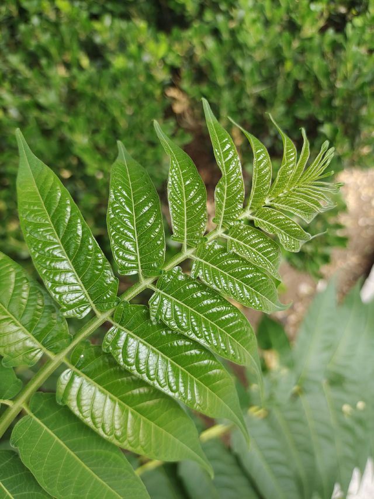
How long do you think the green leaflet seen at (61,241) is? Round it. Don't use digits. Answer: nine centimetres
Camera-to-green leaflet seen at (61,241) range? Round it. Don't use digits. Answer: twenty-five centimetres
